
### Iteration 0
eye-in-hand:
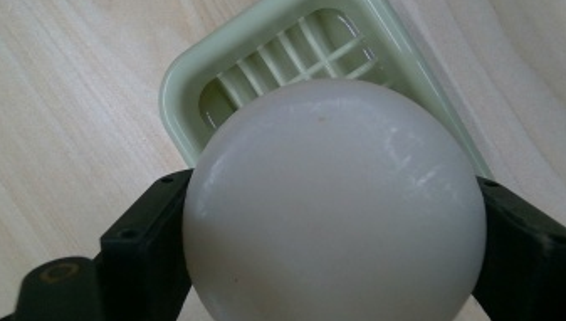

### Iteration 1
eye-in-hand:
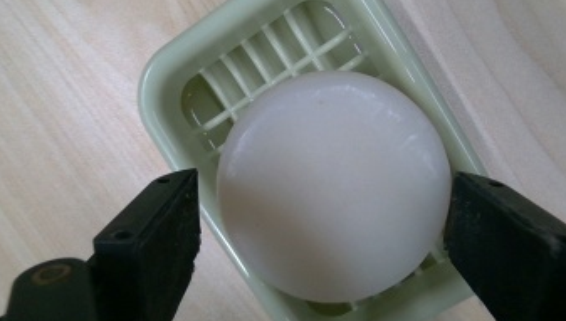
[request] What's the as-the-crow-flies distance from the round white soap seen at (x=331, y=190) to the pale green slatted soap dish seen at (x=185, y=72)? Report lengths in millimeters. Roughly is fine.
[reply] About 62 millimeters, straight-line.
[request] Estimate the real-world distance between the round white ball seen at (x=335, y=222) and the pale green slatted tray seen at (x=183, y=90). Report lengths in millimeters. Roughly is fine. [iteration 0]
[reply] Somewhere around 77 millimeters.
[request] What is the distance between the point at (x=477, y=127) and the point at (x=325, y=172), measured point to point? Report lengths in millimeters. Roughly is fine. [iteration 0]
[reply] approx 104 millimeters
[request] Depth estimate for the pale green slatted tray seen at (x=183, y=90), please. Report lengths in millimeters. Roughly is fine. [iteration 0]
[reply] About 124 millimeters.
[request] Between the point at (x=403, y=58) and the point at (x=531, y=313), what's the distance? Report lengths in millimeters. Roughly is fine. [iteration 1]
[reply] About 73 millimeters apart.
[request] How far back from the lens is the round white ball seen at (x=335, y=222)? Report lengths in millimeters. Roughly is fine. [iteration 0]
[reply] Around 72 millimeters.
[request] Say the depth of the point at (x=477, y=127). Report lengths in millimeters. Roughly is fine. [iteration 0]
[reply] That's 146 millimeters.
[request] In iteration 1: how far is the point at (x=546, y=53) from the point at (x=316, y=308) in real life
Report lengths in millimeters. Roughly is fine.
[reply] I'd say 127 millimeters.
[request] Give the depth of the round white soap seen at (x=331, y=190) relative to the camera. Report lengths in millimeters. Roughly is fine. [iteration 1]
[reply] About 96 millimeters from the camera.
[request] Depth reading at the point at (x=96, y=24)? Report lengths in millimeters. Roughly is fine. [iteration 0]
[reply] It's roughly 156 millimeters from the lens.
